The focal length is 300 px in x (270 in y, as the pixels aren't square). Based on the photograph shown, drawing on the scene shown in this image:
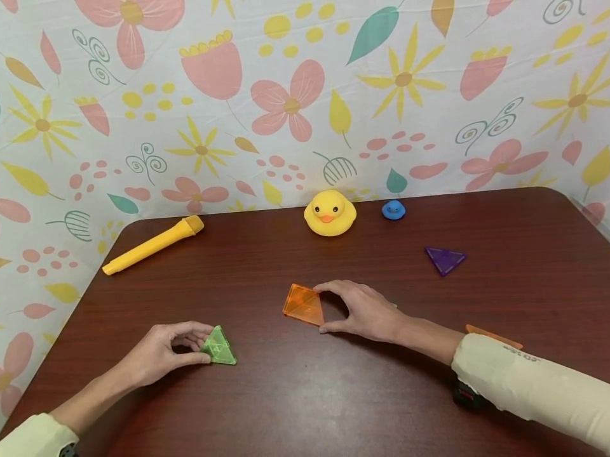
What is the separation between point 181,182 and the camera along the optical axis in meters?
0.641

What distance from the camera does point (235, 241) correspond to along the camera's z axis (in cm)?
67.5

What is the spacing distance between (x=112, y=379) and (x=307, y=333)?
0.287 metres

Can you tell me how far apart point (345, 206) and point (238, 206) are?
0.262 meters

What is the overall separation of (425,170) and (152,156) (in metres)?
0.543

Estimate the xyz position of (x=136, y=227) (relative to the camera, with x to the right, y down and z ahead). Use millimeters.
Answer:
(-447, -3, 772)

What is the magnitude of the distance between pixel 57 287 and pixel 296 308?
1.503ft

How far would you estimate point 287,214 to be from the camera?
71.7 cm

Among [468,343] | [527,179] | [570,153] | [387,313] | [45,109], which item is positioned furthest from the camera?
[527,179]

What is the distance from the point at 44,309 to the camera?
1.673ft

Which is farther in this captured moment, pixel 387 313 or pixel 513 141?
pixel 513 141

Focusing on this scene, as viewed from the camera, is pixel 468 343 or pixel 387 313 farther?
pixel 387 313

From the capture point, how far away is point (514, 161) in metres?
0.611

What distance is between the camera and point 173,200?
69.6cm

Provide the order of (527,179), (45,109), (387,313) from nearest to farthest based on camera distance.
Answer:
(387,313) → (45,109) → (527,179)

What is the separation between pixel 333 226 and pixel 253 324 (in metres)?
0.252

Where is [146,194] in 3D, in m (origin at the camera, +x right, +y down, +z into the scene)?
(-0.372, -0.089, 0.684)

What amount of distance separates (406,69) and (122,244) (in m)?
0.730

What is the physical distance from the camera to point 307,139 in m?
0.558

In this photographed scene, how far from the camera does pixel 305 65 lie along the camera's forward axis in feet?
1.472

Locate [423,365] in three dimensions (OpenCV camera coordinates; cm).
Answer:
(16.8, 21.8, 44.2)

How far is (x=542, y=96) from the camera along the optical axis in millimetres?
494

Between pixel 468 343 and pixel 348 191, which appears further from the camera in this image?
pixel 348 191
